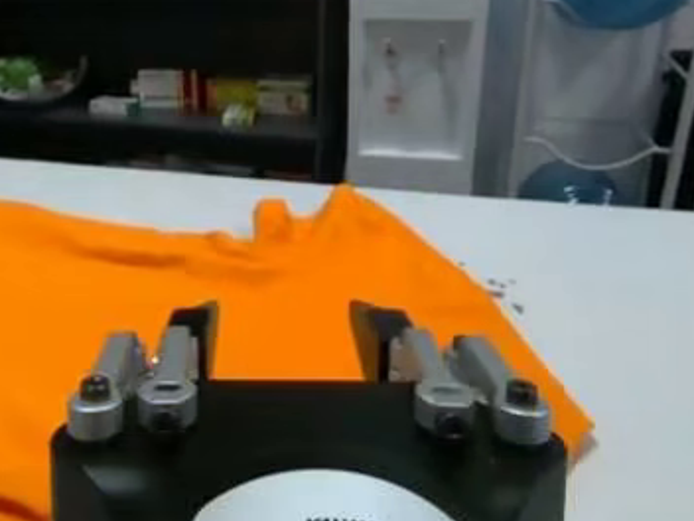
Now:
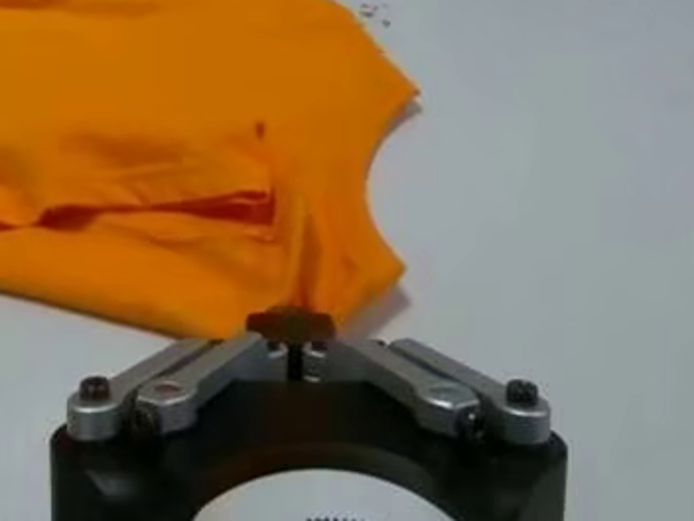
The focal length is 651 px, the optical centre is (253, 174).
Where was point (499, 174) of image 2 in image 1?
out of view
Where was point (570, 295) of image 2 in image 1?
out of view
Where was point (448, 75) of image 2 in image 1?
[604, 393]
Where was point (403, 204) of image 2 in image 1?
out of view
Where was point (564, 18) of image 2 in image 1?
out of view
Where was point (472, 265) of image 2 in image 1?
out of view
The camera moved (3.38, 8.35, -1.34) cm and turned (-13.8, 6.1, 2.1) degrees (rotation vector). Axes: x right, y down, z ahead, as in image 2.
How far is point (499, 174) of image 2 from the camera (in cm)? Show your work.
Same point in image 1: out of view, so can't triangulate
Estimated depth ≈ 31.9 cm
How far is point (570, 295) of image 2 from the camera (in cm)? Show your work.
Same point in image 1: out of view, so can't triangulate
Estimated depth ≈ 25.8 cm
